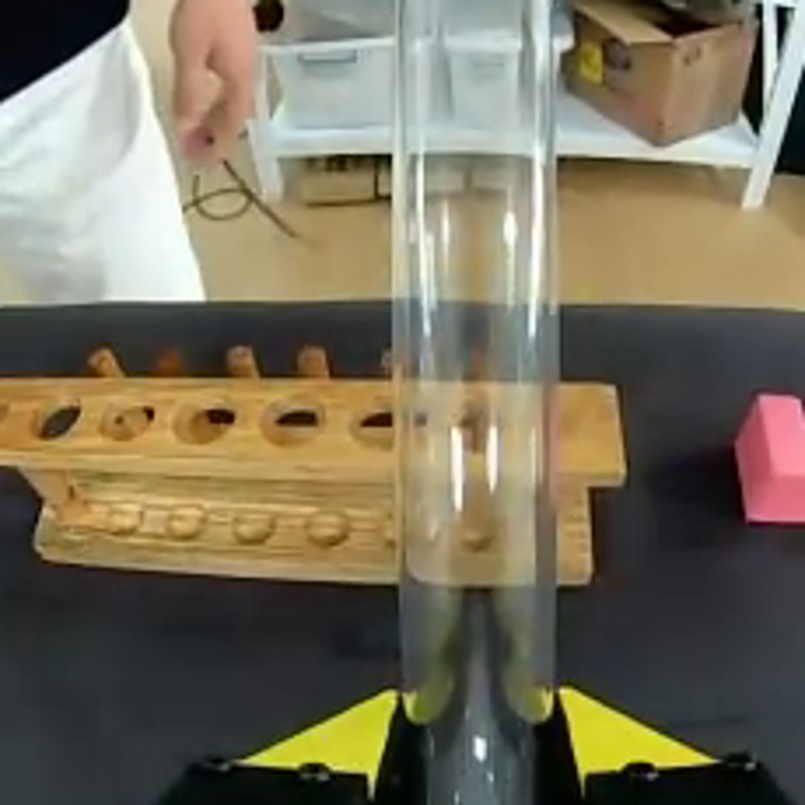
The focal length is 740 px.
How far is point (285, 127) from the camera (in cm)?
152.1
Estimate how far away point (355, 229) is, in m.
1.583
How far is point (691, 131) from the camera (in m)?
1.524
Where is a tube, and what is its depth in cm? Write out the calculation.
Position in the image: (470, 113)
Edge pixels: (400, 483), (551, 483)
Apparent size = 551 - 400 = 151 px
True size ≈ 2.0 cm
Distance from the camera = focal length * true size / apparent size = 740 * 2.0 / 151 = 9.8 cm
